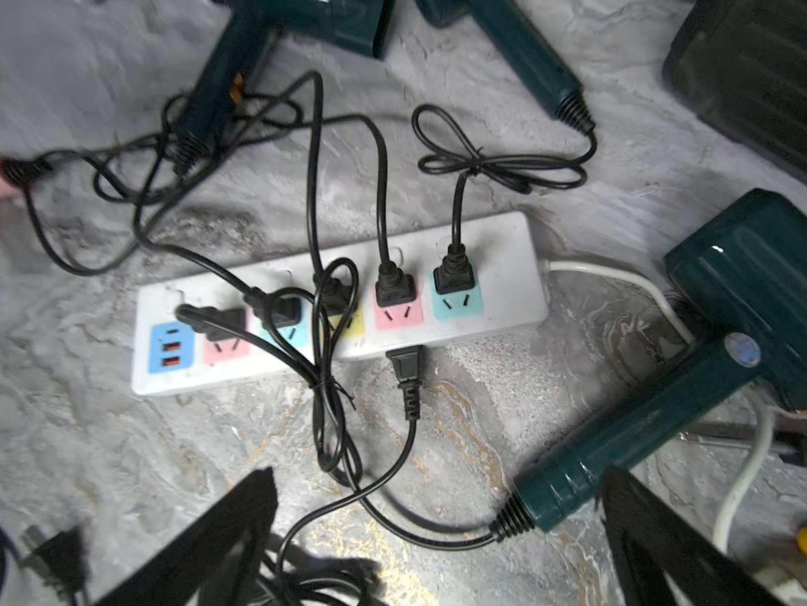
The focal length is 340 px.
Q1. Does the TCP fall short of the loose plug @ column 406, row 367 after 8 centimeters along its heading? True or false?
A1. True.

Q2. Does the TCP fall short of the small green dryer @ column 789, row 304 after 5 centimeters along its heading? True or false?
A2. True.

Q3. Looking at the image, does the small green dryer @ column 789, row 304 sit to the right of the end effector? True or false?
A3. True.

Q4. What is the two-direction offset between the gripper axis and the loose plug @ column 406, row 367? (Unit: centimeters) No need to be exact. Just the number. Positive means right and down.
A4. -3, 6

